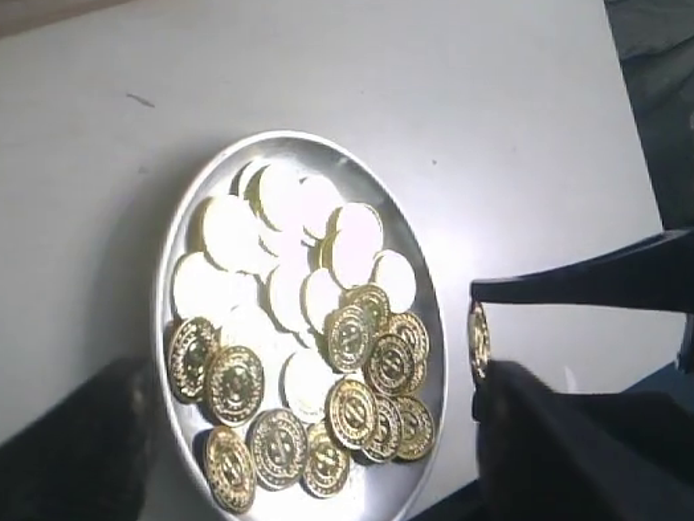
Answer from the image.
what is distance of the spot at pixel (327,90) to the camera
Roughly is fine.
0.38 meters.
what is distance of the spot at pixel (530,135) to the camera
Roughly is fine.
0.59 meters.
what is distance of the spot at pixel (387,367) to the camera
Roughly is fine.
0.36 meters.
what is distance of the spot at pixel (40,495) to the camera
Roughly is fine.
0.07 meters.
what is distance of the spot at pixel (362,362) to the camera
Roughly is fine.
0.35 meters.
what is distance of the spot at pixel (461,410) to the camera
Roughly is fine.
0.42 meters.
